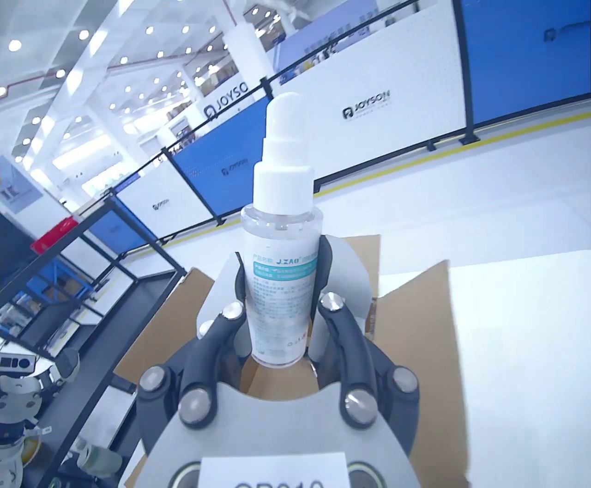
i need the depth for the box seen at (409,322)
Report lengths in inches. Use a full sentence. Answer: The box seen at (409,322) appears at a camera distance of 8.9 in.
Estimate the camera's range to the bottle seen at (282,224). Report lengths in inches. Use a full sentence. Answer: In this image, the depth of the bottle seen at (282,224) is roughly 3.6 in.
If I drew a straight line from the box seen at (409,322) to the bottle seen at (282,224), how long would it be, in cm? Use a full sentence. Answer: The segment joining the box seen at (409,322) and the bottle seen at (282,224) has a length of 20.4 cm.
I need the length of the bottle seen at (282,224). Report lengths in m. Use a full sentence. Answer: The estimate for the length of the bottle seen at (282,224) is 0.132 m.
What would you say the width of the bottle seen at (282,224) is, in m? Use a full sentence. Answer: From the image, the width of the bottle seen at (282,224) is estimated at 0.033 m.
